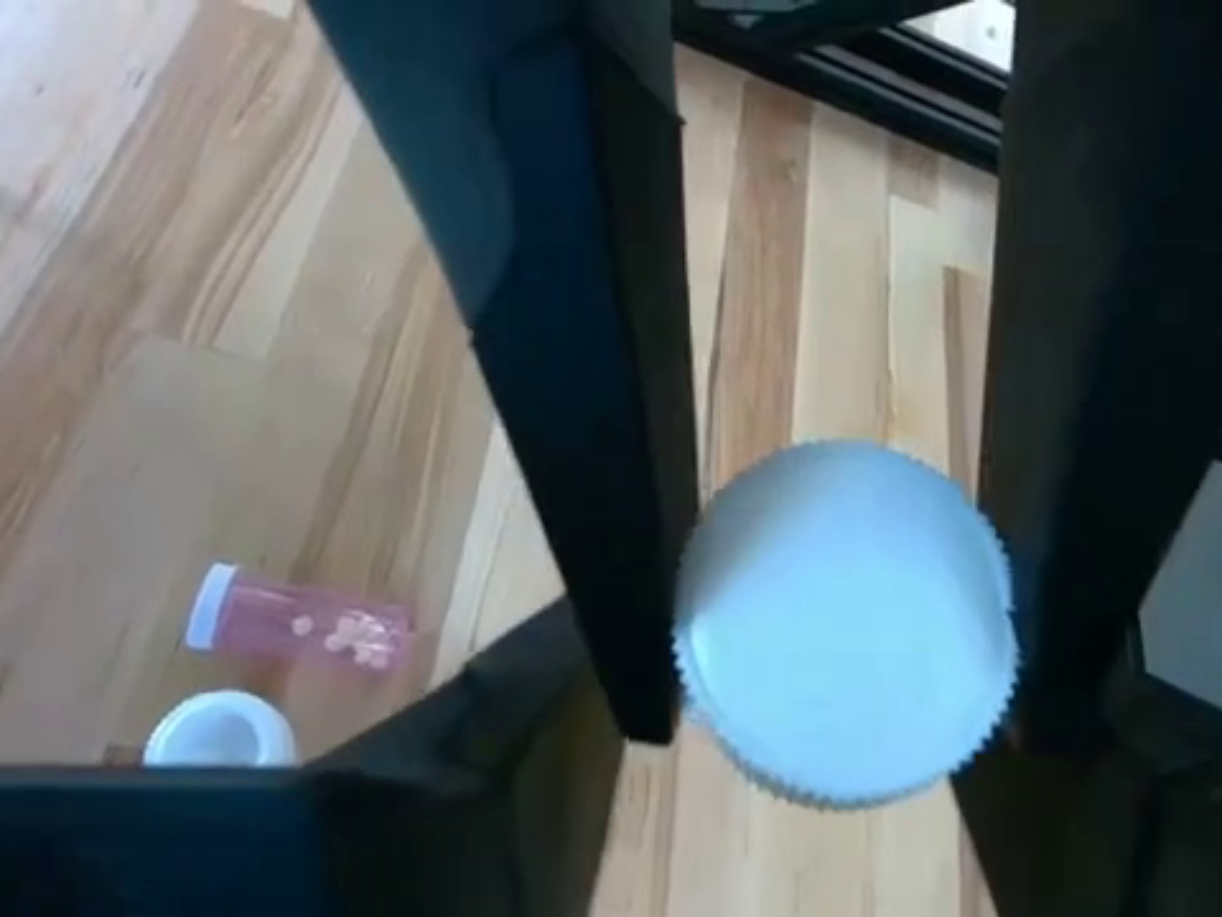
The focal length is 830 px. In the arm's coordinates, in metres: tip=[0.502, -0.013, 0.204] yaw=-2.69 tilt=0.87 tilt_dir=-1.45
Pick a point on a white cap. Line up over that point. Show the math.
White cap: pixel (843, 625)
Where the gripper would land: (791, 608)
Offset right in the image ≈ -0.015 m (as if seen from straight overhead; perspective puts the point's pixel right of the landing spot)
Offset up in the image ≈ -0.014 m
Image right, in the arm's axes = (cos(yaw), sin(yaw)) = (cos(-2.69), sin(-2.69)) = (-0.900, -0.436)
Image up, in the arm's axes = (-sin(yaw), cos(yaw)) = (0.436, -0.900)
Move = offset right × image right + offset up × image up = -0.015 × (-0.900, -0.436) + (-0.014) × (0.436, -0.900) = (0.007, 0.019) m
New position = tip + move = (0.502, -0.013) + (0.007, 0.019) = (0.509, 0.006) m
Length of the move = √(0.007² + 0.019²) = 0.02025 m
Lined up already (within 0.02 m)? 0.02025 ≥ 0.02, so no
